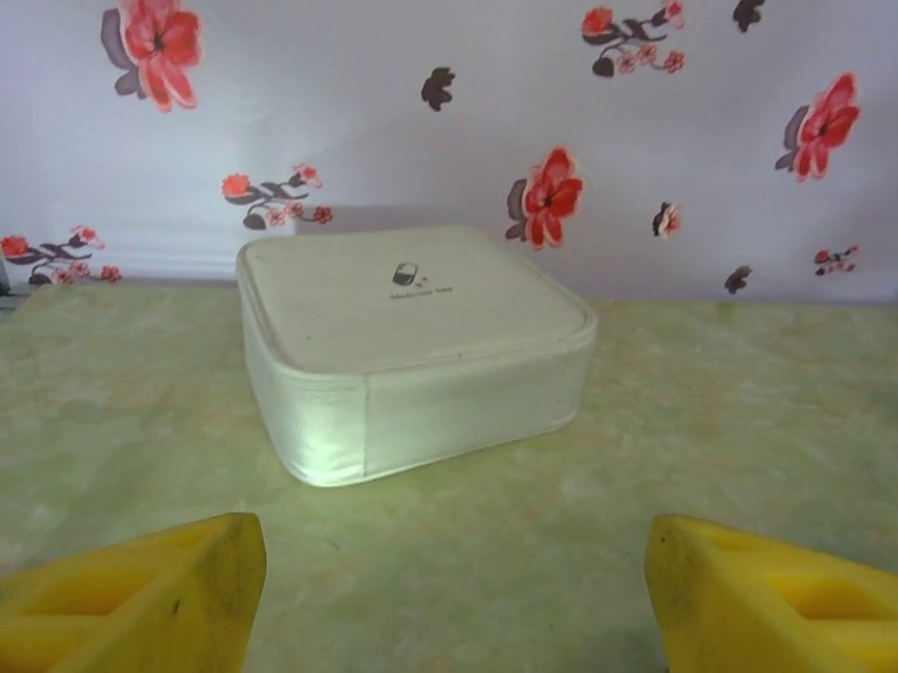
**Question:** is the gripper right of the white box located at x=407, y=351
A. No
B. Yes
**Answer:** B. Yes

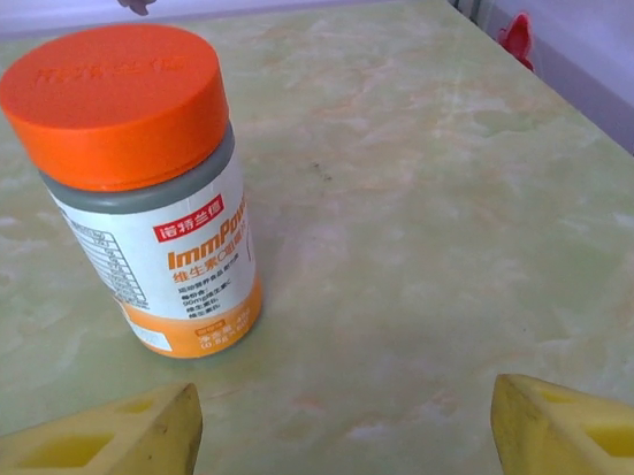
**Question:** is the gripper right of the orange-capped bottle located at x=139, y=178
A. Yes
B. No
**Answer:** A. Yes

